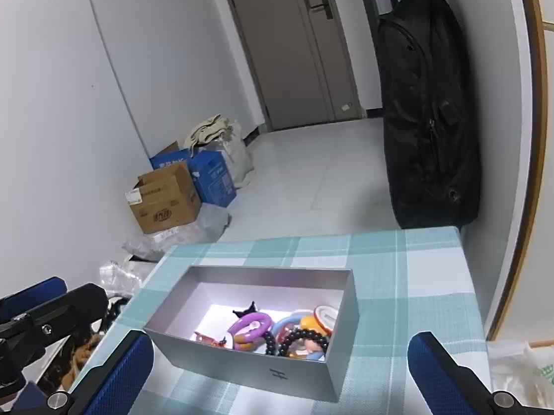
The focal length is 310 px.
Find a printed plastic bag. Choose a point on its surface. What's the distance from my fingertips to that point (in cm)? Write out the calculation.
Where the fingertips would meet: at (284, 328), depth ≈ 12.9 cm
Printed plastic bag: at (212, 221), depth ≈ 130.5 cm
Ahead = object depth - fingertip depth = 130.5 - 12.9 = 117.6 cm
Right of the fingertips ≈ -30.1 cm
Down from the fingertips ≈ -13.6 cm
Distance = √(ahead² + right² + down²) = √(117.6² + (-30.1)² + (-13.6)²) = 122.2 cm
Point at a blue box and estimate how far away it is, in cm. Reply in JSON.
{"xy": [212, 180], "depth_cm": 144.9}
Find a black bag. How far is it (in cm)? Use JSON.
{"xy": [433, 160], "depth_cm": 43.4}
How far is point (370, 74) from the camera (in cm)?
209.1
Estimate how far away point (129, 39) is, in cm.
117.2
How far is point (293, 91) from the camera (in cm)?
236.5
